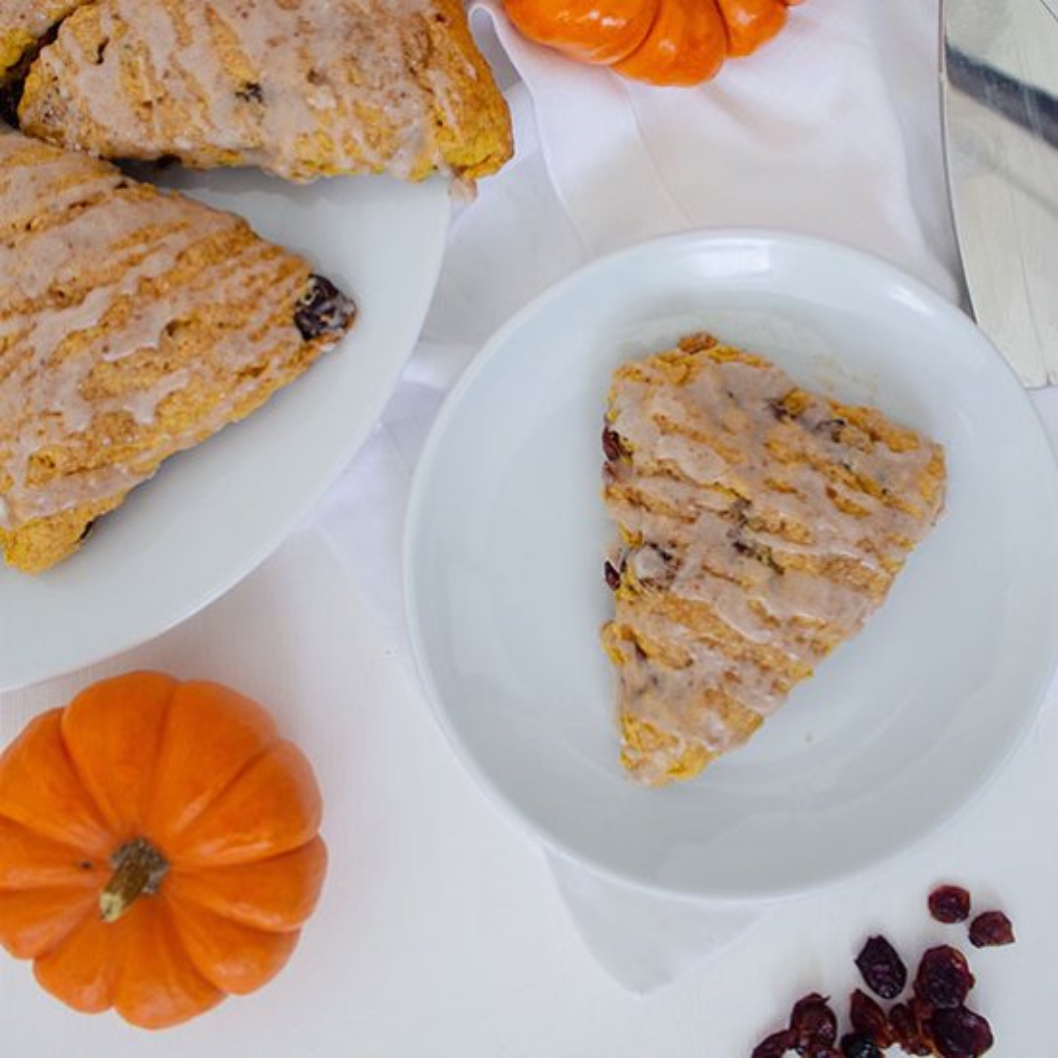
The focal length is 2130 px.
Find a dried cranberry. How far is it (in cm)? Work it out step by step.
Position in the image: (943, 978)
Edge pixels: (941, 1007), (945, 945)
Size in the image = √((945 - 941)² + (1007 - 945)²) = 62 px
Actual size ≈ 1.6 cm
Distance = focal length · actual size / size in the image = 2130 · 1.6 / 62 = 55.0 cm
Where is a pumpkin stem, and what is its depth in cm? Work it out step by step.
Position in the image: (131, 878)
Edge pixels: (104, 920), (152, 845)
Size in the image = √((152 - 104)² + (920 - 845)²) = 89 px
Actual size ≈ 2.1 cm
Distance = focal length · actual size / size in the image = 2130 · 2.1 / 89 = 50.3 cm
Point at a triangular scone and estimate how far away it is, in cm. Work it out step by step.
Position in the image: (741, 543)
Edge pixels: (660, 781), (795, 385)
Size in the image = √((795 - 660)² + (781 - 385)²) = 418 px
Actual size ≈ 9.6 cm
Distance = focal length · actual size / size in the image = 2130 · 9.6 / 418 = 48.9 cm
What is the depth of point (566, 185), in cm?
52.2
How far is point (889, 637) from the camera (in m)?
0.515
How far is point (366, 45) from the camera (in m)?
0.468
